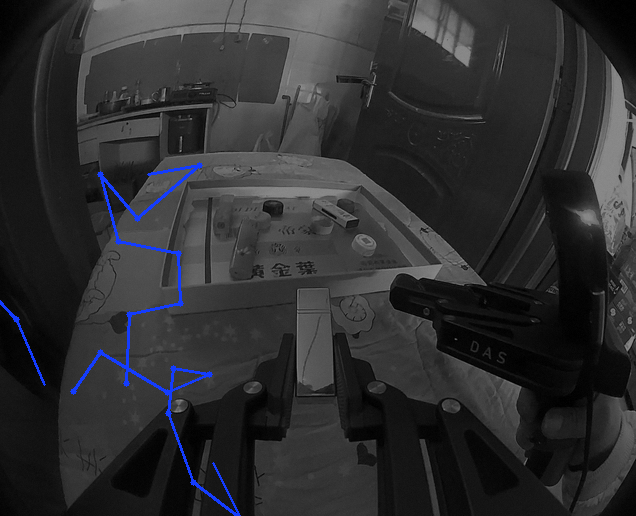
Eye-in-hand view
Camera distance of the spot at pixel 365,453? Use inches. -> Roughly 5 inches.
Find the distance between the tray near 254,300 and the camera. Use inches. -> It's 8 inches away.
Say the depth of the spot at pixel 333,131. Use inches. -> That's 60 inches.
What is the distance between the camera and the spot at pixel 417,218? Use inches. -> I'd say 18 inches.
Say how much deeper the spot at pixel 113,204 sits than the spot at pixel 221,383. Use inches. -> About 45 inches further away.
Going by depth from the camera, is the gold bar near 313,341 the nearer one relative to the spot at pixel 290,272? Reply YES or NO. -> YES
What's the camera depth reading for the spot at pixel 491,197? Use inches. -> Depth: 20 inches.
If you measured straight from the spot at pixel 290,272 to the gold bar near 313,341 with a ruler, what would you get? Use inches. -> Just about 6 inches.
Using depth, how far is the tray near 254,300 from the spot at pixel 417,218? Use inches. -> Somewhere around 15 inches.
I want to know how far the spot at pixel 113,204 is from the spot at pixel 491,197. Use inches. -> ~85 inches
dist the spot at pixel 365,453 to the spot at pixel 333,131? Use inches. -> Close to 72 inches.
